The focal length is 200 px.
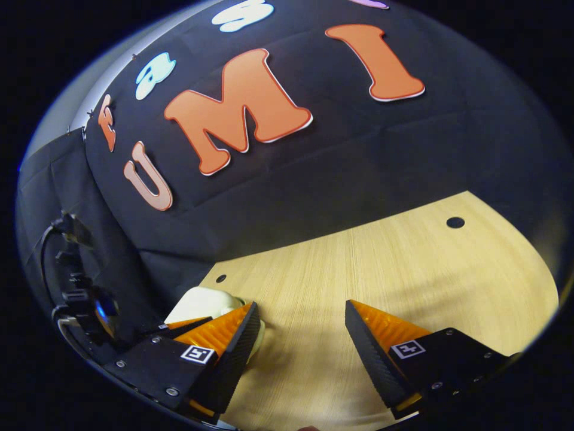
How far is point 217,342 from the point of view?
0.086 meters

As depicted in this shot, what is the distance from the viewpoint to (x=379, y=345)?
73 mm

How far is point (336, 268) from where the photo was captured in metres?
0.474

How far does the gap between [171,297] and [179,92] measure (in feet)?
3.522

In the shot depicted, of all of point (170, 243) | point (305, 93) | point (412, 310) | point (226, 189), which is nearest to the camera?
point (412, 310)

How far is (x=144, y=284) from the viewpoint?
0.725 meters

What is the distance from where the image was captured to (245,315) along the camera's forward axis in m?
0.128

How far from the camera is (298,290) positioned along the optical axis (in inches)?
18.30

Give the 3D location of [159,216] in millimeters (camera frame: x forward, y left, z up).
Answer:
(672, 530, 0)

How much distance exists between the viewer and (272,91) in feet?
1.183

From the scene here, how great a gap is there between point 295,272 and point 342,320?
0.241m

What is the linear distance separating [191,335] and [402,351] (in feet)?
0.398

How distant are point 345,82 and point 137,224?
100.3 centimetres

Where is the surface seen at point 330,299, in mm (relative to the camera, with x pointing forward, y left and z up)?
(390, -98, -216)

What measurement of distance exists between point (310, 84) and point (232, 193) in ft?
1.325

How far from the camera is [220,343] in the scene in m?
0.085

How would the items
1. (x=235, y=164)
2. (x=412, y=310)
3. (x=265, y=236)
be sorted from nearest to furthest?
(x=412, y=310), (x=235, y=164), (x=265, y=236)

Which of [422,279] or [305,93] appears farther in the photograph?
[305,93]

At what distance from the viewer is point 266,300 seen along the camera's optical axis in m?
0.482

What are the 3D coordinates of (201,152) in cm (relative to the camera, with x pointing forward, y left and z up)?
(49.2, 24.9, 20.6)

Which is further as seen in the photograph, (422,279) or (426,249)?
(426,249)

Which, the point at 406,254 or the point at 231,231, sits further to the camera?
the point at 231,231

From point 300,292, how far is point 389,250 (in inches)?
10.20
